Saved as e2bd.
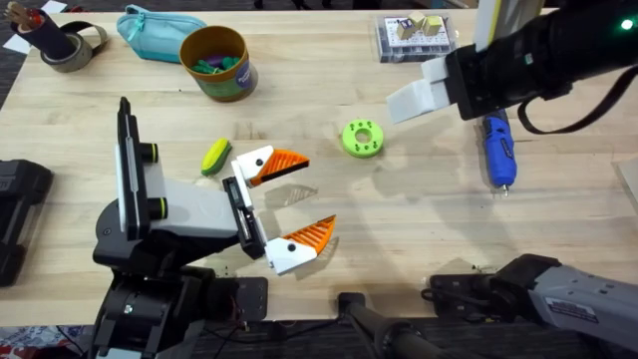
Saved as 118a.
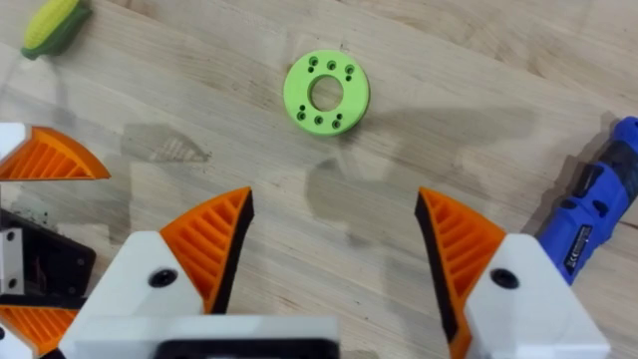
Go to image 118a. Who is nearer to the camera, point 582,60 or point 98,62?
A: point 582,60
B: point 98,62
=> A
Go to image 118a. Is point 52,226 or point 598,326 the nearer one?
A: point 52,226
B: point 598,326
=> B
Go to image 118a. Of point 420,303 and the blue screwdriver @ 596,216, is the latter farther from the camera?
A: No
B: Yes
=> A
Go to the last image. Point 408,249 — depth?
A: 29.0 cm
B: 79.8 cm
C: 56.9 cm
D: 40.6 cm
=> D
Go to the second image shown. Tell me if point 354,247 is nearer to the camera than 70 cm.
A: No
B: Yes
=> B
